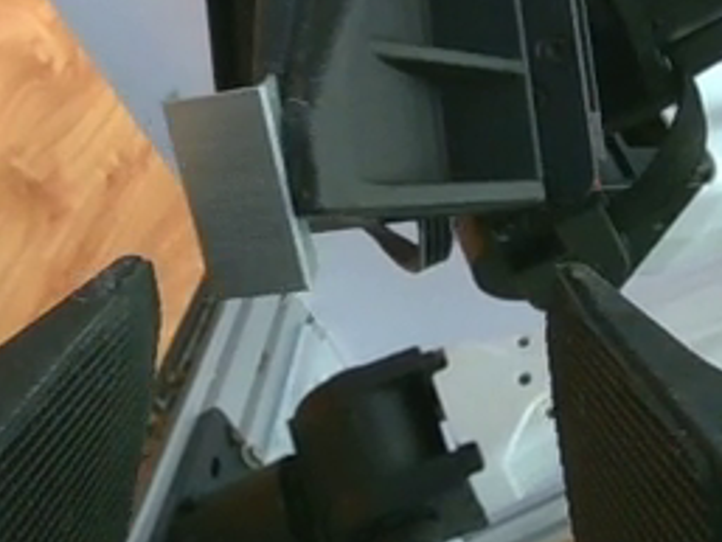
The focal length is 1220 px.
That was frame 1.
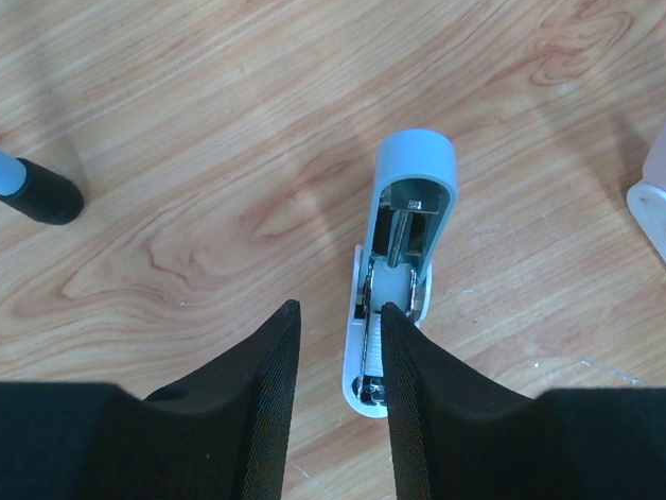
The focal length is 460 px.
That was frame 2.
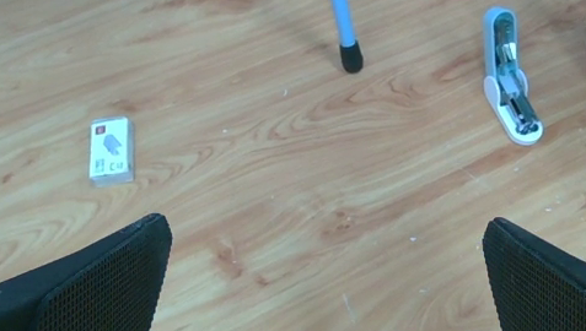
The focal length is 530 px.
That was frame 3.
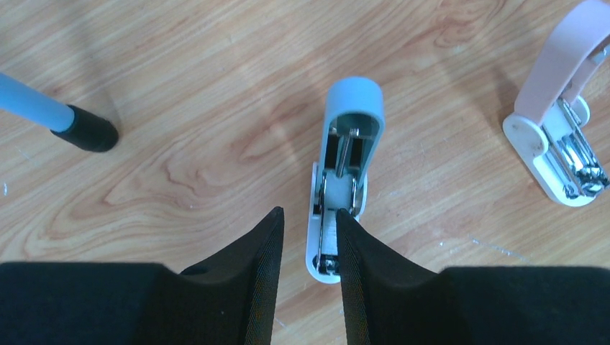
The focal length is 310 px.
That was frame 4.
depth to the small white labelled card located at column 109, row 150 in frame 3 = 0.446 metres
